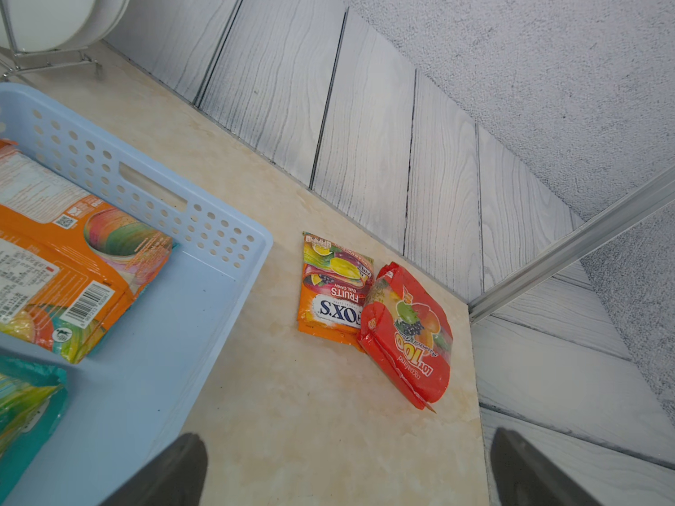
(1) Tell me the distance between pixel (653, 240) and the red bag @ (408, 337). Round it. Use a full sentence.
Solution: distance from pixel (653, 240) to the red bag @ (408, 337) is roughly 40 cm
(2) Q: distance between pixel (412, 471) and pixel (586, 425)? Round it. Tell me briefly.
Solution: Pixel (412, 471) and pixel (586, 425) are 25 cm apart.
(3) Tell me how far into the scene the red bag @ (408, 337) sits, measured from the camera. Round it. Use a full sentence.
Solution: From the look of it, the red bag @ (408, 337) is 39 cm from the camera.
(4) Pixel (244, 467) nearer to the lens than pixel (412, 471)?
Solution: Yes
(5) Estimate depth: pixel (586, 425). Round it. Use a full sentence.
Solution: From the viewpoint of this photo, pixel (586, 425) is 38 cm away.
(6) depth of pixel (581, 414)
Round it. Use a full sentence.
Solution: The estimated depth of pixel (581, 414) from the camera is 39 cm.
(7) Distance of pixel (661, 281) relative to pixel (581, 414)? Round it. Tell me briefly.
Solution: The Euclidean distance from pixel (581, 414) to pixel (661, 281) measures 20 cm.
